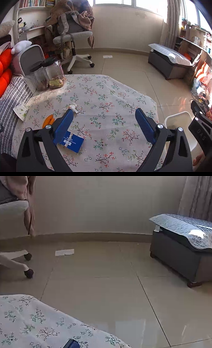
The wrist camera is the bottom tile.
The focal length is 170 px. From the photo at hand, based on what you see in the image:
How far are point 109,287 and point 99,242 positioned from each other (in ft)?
2.69

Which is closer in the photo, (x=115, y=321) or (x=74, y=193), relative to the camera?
(x=115, y=321)

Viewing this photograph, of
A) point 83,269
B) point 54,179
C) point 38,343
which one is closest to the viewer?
point 38,343

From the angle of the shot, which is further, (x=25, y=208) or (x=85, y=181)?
(x=85, y=181)

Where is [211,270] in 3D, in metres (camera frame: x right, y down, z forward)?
(0.680, 0.038, 0.990)

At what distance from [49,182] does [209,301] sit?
170.3 centimetres

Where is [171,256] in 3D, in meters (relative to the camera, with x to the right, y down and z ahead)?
(0.455, -0.050, 1.176)

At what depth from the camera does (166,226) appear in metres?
1.17

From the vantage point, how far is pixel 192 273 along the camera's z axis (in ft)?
3.25

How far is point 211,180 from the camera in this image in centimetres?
130.9

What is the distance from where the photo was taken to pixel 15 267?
1.08 meters

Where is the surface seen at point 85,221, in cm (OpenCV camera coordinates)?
(-21.4, -41.1, 173.1)

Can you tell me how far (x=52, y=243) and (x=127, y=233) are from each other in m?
0.77

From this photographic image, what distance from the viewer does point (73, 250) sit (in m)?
1.54

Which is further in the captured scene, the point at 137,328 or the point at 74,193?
the point at 74,193

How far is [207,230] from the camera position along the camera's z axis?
3.014 feet

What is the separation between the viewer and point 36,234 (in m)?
1.74

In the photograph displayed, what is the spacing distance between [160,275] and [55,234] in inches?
44.57

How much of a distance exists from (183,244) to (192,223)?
160 mm

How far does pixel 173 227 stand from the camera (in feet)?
3.59

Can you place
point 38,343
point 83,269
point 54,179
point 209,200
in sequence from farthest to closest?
point 54,179 > point 209,200 > point 83,269 > point 38,343

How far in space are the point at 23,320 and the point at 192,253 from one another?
948mm

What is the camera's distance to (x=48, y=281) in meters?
1.07
